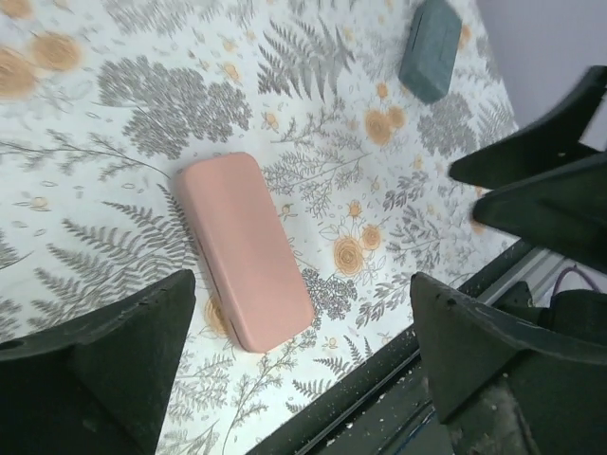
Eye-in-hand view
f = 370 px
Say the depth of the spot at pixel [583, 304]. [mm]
421 millimetres
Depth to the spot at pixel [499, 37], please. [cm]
67.2 centimetres
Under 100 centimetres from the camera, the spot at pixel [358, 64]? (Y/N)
Y
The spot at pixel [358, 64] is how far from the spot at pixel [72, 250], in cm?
37.6 centimetres
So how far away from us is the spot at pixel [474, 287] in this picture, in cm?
52.2 centimetres
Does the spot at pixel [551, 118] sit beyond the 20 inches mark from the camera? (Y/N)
N
